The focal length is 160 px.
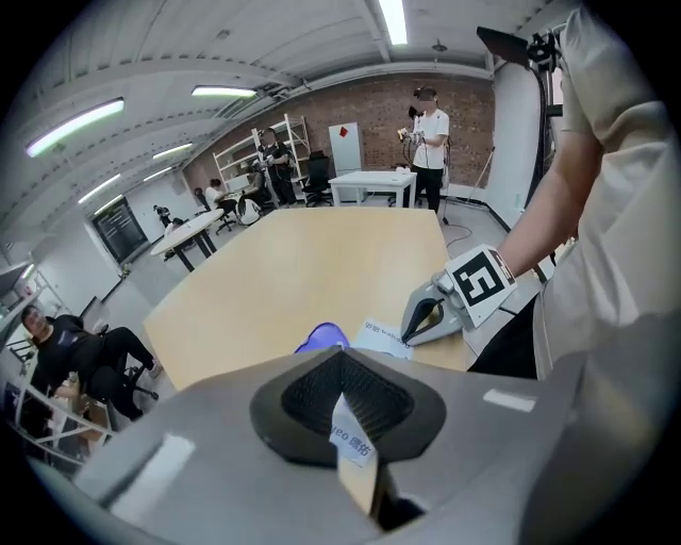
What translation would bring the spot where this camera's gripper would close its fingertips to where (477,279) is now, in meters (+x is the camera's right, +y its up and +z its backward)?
(0.156, 0.043, -0.048)

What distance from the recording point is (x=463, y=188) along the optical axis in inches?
106.11

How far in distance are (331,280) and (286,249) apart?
265mm

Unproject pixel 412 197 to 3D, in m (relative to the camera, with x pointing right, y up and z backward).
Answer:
(0.875, 0.890, -1.755)

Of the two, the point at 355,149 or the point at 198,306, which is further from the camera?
the point at 355,149

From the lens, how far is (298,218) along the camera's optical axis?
2.704ft

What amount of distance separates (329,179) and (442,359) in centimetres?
392.4

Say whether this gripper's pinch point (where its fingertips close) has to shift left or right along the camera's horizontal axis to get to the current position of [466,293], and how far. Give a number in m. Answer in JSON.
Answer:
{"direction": "right", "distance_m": 0.151}

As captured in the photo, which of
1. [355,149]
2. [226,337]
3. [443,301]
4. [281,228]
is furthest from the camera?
[355,149]

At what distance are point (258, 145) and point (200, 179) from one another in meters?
4.075

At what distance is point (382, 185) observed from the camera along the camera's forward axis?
135.4cm

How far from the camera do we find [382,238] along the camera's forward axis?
0.556m

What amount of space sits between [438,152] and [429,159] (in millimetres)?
140

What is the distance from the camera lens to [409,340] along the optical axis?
0.250 m

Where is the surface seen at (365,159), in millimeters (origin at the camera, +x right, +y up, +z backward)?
(578, 2536, -3198)

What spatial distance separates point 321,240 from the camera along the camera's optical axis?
60.6cm

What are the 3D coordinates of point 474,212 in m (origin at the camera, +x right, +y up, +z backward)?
(2.544, 1.112, -2.435)

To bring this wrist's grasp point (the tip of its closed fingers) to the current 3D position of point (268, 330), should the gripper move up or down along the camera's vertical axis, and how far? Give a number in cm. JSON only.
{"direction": "down", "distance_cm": 8.3}

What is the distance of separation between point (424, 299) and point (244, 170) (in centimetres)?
548.4

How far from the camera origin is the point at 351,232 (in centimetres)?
61.9

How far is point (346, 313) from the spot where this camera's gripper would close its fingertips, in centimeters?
24.0

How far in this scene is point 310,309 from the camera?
369mm

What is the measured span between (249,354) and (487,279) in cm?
42.8

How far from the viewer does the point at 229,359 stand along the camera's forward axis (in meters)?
0.287

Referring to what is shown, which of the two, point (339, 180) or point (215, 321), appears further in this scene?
point (339, 180)

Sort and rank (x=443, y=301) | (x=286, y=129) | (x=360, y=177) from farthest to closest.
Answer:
1. (x=286, y=129)
2. (x=360, y=177)
3. (x=443, y=301)

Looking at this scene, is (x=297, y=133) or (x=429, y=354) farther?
(x=297, y=133)
